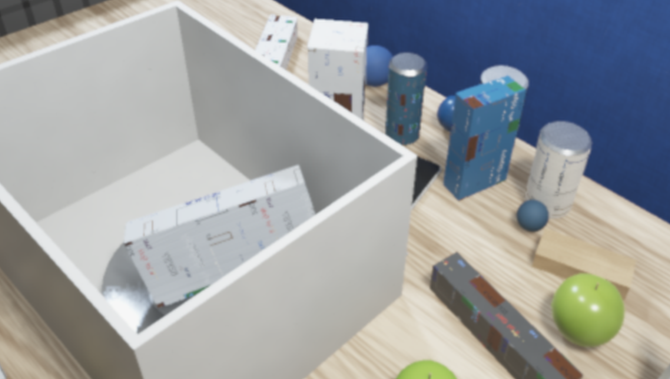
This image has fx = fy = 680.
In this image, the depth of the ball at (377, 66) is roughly 42 inches.
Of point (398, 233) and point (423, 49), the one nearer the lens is point (398, 233).
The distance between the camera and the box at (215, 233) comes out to 30 inches.
